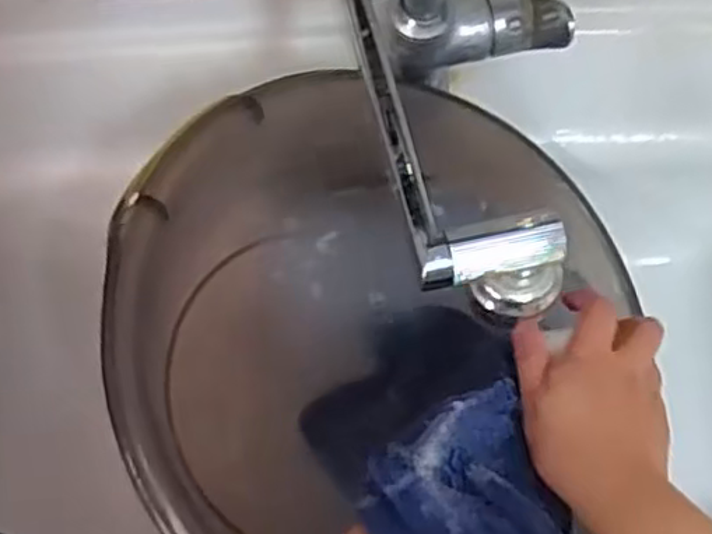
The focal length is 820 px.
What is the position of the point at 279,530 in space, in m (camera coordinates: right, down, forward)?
(-0.054, 0.184, 0.554)

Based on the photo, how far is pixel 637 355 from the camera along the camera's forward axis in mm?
476

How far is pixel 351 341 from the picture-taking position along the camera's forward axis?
0.61 m

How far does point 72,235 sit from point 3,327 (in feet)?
0.33

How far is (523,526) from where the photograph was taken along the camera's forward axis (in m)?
0.42

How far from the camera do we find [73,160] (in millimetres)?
688

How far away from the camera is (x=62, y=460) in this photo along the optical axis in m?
0.62

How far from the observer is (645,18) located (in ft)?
2.09

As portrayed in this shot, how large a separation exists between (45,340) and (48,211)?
4.27 inches

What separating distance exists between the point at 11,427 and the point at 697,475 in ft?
1.81

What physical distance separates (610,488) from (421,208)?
166 mm

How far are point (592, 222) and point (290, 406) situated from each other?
258mm

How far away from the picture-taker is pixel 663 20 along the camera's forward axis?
636 millimetres

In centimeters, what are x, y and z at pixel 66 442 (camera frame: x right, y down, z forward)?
(-22.7, 13.8, 62.6)

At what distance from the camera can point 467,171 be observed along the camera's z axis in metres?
0.64

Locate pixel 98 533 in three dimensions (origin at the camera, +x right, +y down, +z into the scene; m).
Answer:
(-0.199, 0.207, 0.613)

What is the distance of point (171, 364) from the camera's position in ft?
1.86
